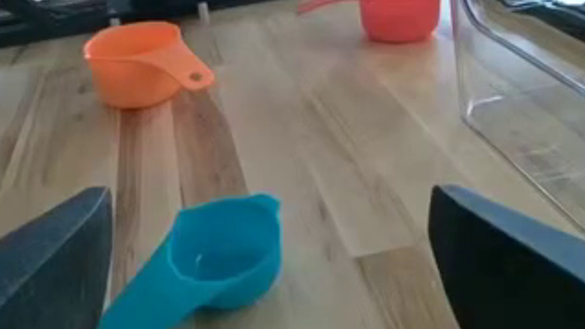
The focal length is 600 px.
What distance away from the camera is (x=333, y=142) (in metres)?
0.438

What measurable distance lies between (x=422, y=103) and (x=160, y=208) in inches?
8.71

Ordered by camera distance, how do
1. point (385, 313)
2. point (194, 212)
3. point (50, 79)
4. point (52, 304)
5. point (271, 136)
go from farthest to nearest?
1. point (50, 79)
2. point (271, 136)
3. point (194, 212)
4. point (385, 313)
5. point (52, 304)

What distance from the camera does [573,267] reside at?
7.9cm

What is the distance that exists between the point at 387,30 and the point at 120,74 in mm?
256

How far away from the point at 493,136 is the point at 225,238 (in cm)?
21.3

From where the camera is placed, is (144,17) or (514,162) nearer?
(514,162)

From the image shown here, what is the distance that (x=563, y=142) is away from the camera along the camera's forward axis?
0.416m

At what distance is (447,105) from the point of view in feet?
1.550

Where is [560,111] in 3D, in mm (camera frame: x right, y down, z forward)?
(189, -40, 450)

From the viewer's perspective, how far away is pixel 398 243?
13.58 inches

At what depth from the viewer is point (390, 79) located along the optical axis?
0.518 metres

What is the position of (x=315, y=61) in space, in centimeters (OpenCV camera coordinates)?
(2.0, -9.7, 56.2)

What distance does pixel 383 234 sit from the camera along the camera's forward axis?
35.2cm

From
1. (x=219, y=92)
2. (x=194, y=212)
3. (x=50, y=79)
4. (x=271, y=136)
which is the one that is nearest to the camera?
(x=194, y=212)

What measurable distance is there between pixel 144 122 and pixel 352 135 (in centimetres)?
17.3

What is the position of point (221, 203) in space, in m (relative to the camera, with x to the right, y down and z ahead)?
(-0.040, 0.021, 0.328)

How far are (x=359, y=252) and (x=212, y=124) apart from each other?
7.40 inches

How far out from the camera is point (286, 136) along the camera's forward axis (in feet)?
1.480

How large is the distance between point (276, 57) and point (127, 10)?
22.8cm

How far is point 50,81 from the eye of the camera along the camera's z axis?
57.9 cm

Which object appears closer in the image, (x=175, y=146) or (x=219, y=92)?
(x=175, y=146)

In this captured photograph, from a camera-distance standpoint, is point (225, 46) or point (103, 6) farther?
point (103, 6)
